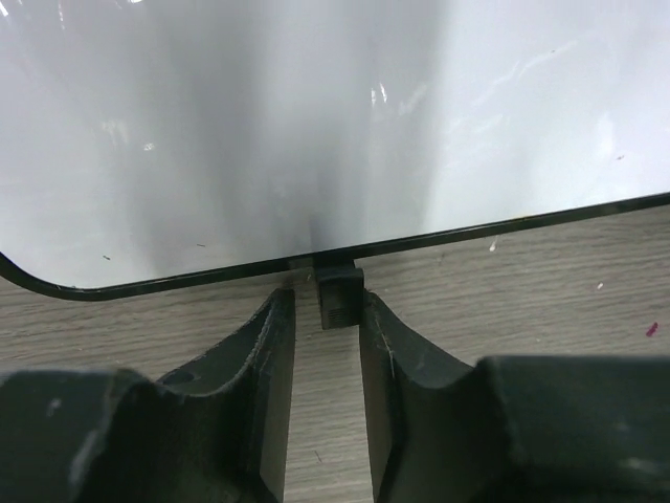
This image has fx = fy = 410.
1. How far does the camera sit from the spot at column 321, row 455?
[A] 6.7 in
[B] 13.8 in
[A] 6.7 in
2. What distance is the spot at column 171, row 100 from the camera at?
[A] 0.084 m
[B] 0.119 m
[B] 0.119 m
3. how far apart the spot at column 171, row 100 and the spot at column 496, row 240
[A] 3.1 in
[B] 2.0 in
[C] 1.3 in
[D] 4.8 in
[D] 4.8 in
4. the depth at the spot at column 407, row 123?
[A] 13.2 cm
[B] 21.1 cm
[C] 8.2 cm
[A] 13.2 cm
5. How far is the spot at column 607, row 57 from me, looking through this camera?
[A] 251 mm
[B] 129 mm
[B] 129 mm
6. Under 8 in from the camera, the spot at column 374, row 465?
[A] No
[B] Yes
[B] Yes
